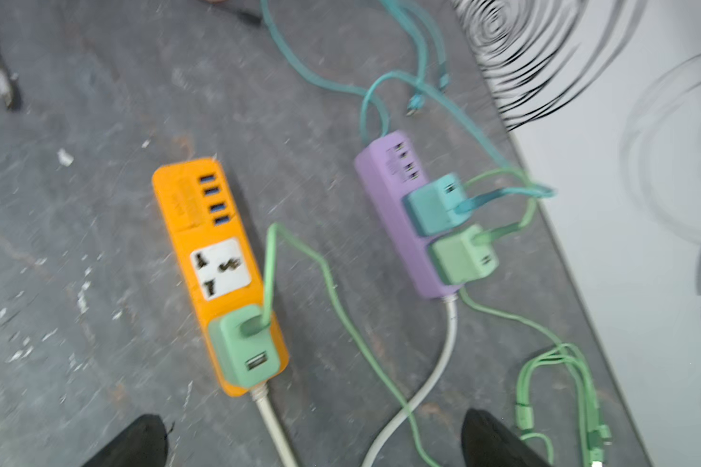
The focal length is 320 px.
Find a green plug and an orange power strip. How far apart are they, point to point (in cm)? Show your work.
Green plug: pixel (245, 352), depth ≈ 20.6 cm
Orange power strip: pixel (198, 208), depth ≈ 23.1 cm
Offset across the image ≈ 9.8 cm
Depth offset = 23.1 - 20.6 = 2.5 cm
Total distance = √(offset across the image² + depth offset²) = √(9.8² + 2.5²) = 10.1 cm
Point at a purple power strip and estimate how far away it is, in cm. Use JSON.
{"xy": [388, 166], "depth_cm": 31.2}
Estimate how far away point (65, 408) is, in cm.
20.0
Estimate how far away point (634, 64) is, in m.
0.37
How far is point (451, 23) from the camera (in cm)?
46.2
